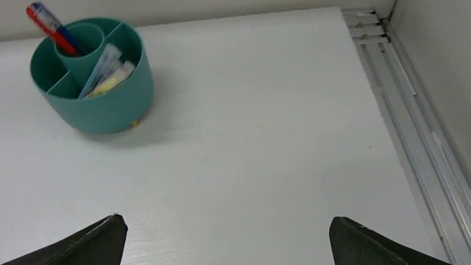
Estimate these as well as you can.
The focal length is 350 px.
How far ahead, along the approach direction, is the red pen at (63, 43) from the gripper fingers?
0.320 m.
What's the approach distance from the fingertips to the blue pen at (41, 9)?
0.325 m.
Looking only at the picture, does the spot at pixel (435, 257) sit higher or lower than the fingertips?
Lower.
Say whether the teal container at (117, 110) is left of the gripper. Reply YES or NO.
YES.
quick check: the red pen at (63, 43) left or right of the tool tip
Left.
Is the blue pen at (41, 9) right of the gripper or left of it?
Left.
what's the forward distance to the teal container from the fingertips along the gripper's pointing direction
0.276 m.
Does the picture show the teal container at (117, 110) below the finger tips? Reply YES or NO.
NO.
